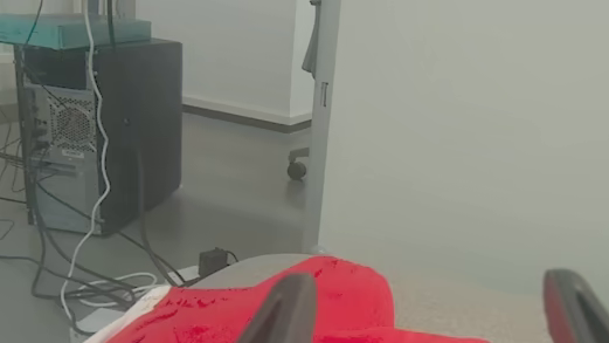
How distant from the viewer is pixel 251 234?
173.5cm

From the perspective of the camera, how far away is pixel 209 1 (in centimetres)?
313.9

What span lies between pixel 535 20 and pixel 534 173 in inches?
7.98

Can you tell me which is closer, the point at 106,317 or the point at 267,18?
the point at 106,317

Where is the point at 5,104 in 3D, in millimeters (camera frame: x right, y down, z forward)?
(-1207, -258, 2731)

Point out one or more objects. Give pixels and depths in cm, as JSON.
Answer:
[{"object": "computer tower", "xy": [111, 132], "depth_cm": 151.4}]

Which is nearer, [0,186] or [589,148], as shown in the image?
[589,148]

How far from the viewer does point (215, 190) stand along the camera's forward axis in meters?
2.101

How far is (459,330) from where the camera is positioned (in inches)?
17.06

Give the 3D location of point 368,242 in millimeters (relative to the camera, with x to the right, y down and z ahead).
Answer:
(99, 112, 900)

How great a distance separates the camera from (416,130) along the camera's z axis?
83.0 centimetres

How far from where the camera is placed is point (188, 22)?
321.7 cm

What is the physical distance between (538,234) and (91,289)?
92.1 cm

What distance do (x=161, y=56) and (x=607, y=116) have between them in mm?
1276

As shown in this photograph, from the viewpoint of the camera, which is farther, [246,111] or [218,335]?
[246,111]

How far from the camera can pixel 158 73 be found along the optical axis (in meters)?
1.715

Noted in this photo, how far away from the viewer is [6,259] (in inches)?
56.95

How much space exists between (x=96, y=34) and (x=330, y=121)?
0.692m
